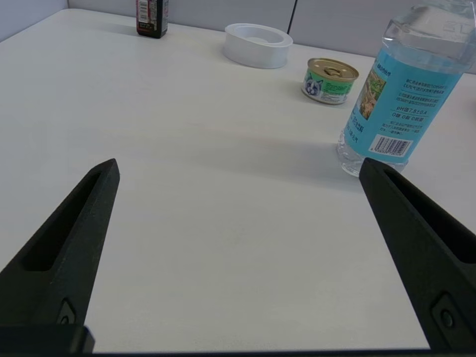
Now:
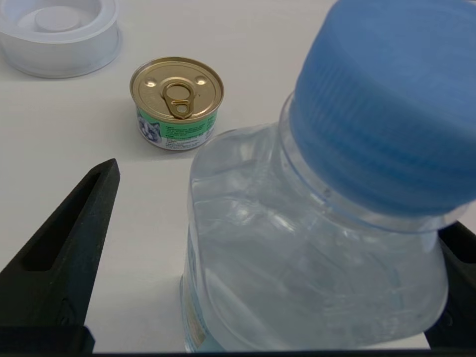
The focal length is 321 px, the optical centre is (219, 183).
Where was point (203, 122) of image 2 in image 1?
[346, 85]
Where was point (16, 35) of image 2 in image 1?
[245, 40]
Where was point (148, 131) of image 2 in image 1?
[312, 88]
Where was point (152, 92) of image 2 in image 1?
[318, 68]
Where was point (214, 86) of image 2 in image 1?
[352, 72]
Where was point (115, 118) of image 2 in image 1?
[288, 86]
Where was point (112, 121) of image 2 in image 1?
[287, 87]
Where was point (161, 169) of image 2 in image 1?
[317, 108]
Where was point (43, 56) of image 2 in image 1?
[254, 52]
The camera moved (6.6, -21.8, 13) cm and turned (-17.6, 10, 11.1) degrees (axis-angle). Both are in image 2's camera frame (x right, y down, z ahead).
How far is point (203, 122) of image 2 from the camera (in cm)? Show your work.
In image 1: (346, 85)
Lens distortion: small
Without the rotation = (346, 85) rotated by (17.6, -10, -11.1) degrees = (267, -50)
Disparity in y = -50 - 122 = -172 px
Pixels from centre = -50 - 183 = -233 px
Depth = (focal length × move down - pixels from centre × move ahead) / disparity = (321 × (-21.8) - (-233) × 13) / (-172) = (-6997.8 - (-3029)) / (-172) = -3968.8 / (-172) = 23.1 cm
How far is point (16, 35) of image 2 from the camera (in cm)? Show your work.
In image 1: (245, 40)
Lens distortion: small
Without the rotation = (245, 40) rotated by (17.6, -10, -11.1) degrees = (142, -101)
Disparity in y = -101 - 35 = -136 px
Pixels from centre = -101 - 183 = -284 px
Depth = (focal length × move down - pixels from centre × move ahead) / disparity = (321 × (-21.8) - (-284) × 13) / (-136) = (-6997.8 - (-3692)) / (-136) = -3305.8 / (-136) = 24.3 cm
